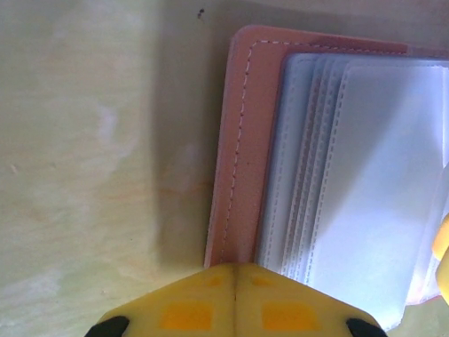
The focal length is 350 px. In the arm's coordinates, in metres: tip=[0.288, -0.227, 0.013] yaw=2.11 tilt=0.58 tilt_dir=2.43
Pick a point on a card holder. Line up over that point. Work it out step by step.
Card holder: at (236, 142)
Where the gripper would land: (232, 256)
Offset right in the picture ~ -0.003 m
Offset up in the picture ~ 0.034 m
Picture right, in the arm's axes = (cos(yaw), sin(yaw)) = (cos(2.11), sin(2.11)) = (-0.513, 0.858)
Picture up, in the arm's axes = (-sin(yaw), cos(yaw)) = (-0.858, -0.513)
Move = offset right * picture right + offset up * picture up = -0.003 * (-0.513, 0.858) + 0.034 * (-0.858, -0.513) = (-0.028, -0.020) m
Goal = tip + move = (0.288, -0.227) + (-0.028, -0.020) = (0.260, -0.247) m
Length of the move = sqrt((-0.028)**2 + (-0.020)**2) = 0.034 m
Lined up before moving (within 0.02 m)? 0.034 >= 0.02, so no
